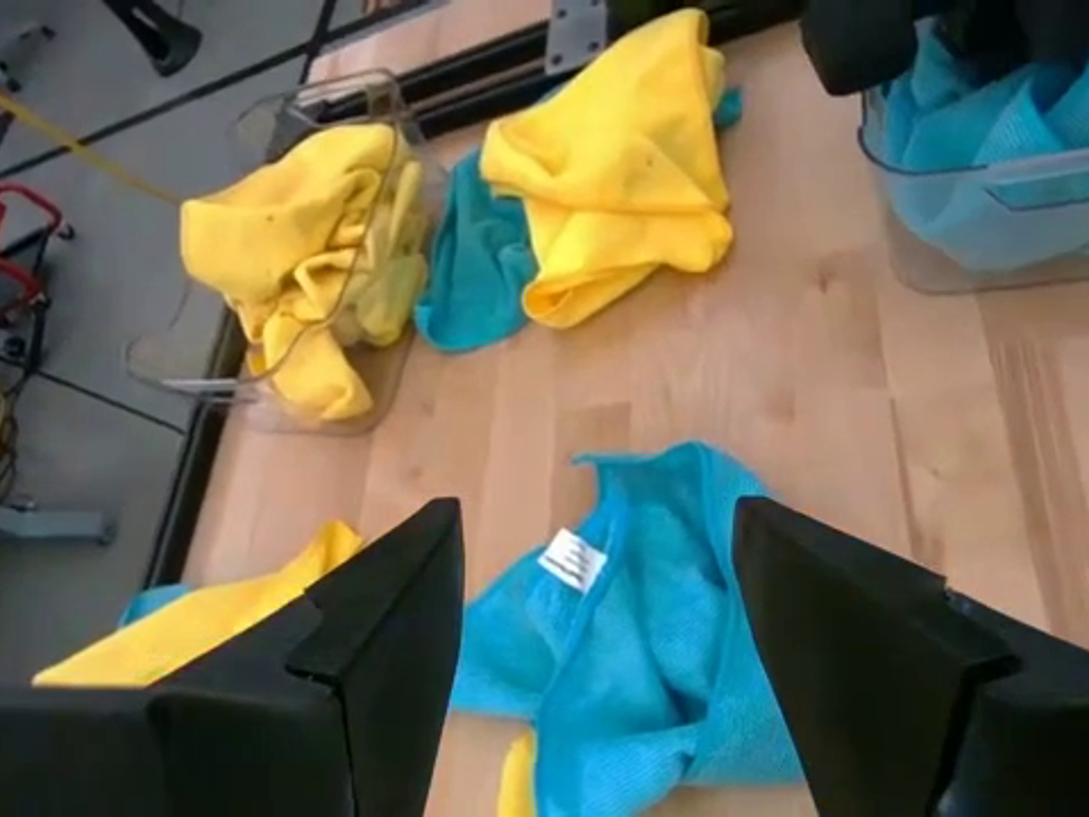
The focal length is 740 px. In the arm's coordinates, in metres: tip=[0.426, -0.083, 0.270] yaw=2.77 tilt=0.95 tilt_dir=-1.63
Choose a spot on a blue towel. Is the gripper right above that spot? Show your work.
Blue towel: at (622, 661)
Where the gripper would land: (798, 748)
Offset right in the picture: about -0.065 m
Offset up in the picture: about 0.034 m
Picture right, in the arm's axes = (cos(yaw), sin(yaw)) = (cos(2.77), sin(2.77)) = (-0.932, 0.363)
Picture up, in the arm's axes = (-sin(yaw), cos(yaw)) = (-0.363, -0.932)
Move = offset right * picture right + offset up * picture up = -0.065 * (-0.932, 0.363) + 0.034 * (-0.363, -0.932) = (0.048, -0.055) m
Goal = tip + move = (0.426, -0.083) + (0.048, -0.055) = (0.474, -0.138) m
Length of the move = sqrt(0.048^2 + (-0.055)^2) = 0.073 m
Lined up (within 0.02 m)? 0.073 >= 0.02, so no
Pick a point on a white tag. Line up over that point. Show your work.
White tag: at (572, 559)
Where the gripper would land: (798, 748)
Offset right in the picture: about -0.080 m
Offset up in the picture: about 0.077 m
Picture right, in the arm's axes = (cos(yaw), sin(yaw)) = (cos(2.77), sin(2.77)) = (-0.932, 0.363)
Picture up, in the arm's axes = (-sin(yaw), cos(yaw)) = (-0.363, -0.932)
Move = offset right * picture right + offset up * picture up = -0.080 * (-0.932, 0.363) + 0.077 * (-0.363, -0.932) = (0.047, -0.101) m
Goal = tip + move = (0.426, -0.083) + (0.047, -0.101) = (0.473, -0.184) m
Length of the move = sqrt(0.047^2 + (-0.101)^2) = 0.111 m
Already lined up (within 0.02 m)? 0.111 >= 0.02, so no
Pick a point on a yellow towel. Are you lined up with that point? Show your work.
Yellow towel: at (606, 159)
Where the gripper would land: (798, 748)
Offset right in the picture: about -0.047 m
Offset up in the picture: about 0.325 m
Picture right, in the arm's axes = (cos(yaw), sin(yaw)) = (cos(2.77), sin(2.77)) = (-0.932, 0.363)
Picture up, in the arm's axes = (-sin(yaw), cos(yaw)) = (-0.363, -0.932)
Move = offset right * picture right + offset up * picture up = -0.047 * (-0.932, 0.363) + 0.325 * (-0.363, -0.932) = (-0.074, -0.320) m
Goal = tip + move = (0.426, -0.083) + (-0.074, -0.320) = (0.352, -0.403) m
Length of the move = sqrt((-0.074)^2 + (-0.320)^2) = 0.328 m
Lined up (within 0.02 m)? 0.328 >= 0.02, so no
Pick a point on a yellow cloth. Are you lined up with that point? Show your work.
Yellow cloth: at (314, 219)
Where the gripper would land: (798, 748)
Offset right in the picture: about -0.243 m
Offset up in the picture: about 0.326 m
Picture right, in the arm's axes = (cos(yaw), sin(yaw)) = (cos(2.77), sin(2.77)) = (-0.932, 0.363)
Picture up, in the arm's axes = (-sin(yaw), cos(yaw)) = (-0.363, -0.932)
Move = offset right * picture right + offset up * picture up = -0.243 * (-0.932, 0.363) + 0.326 * (-0.363, -0.932) = (0.108, -0.392) m
Goal = tip + move = (0.426, -0.083) + (0.108, -0.392) = (0.534, -0.475) m
Length of the move = sqrt(0.108^2 + (-0.392)^2) = 0.407 m
Lined up (within 0.02 m)? 0.407 >= 0.02, so no
